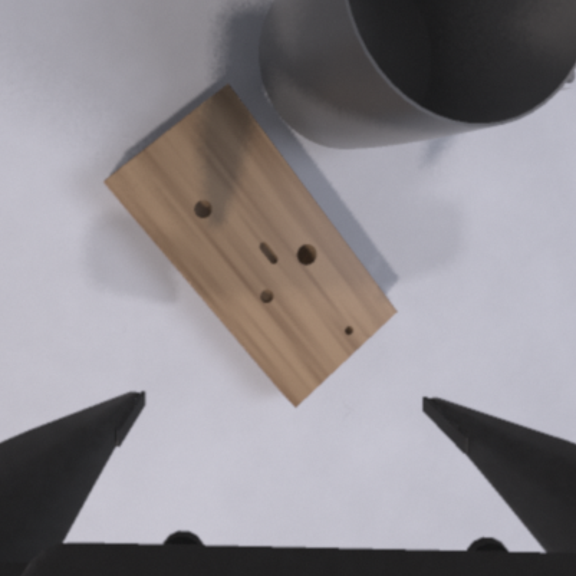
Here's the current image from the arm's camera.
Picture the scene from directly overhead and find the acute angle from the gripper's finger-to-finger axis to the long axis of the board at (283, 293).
50 degrees
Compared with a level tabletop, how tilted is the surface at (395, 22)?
0 degrees
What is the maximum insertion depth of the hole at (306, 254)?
1.3 centimeters
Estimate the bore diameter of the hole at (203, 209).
0.8 centimeters
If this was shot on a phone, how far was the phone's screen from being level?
21 degrees
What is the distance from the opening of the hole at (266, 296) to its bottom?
0.5 centimeters
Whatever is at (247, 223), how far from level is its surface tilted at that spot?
0 degrees
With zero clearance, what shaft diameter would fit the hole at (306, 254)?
0.9 centimeters
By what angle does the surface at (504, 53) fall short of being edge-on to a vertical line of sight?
2 degrees
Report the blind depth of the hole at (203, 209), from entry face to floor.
0.7 centimeters
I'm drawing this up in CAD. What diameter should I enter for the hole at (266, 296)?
0.6 centimeters
